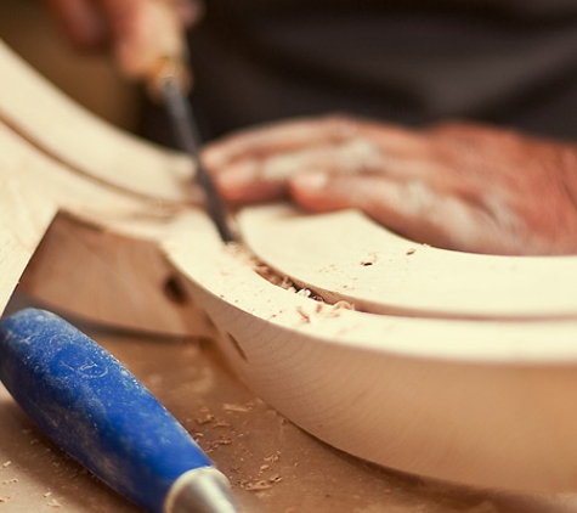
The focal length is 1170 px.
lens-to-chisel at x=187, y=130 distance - 20 inches
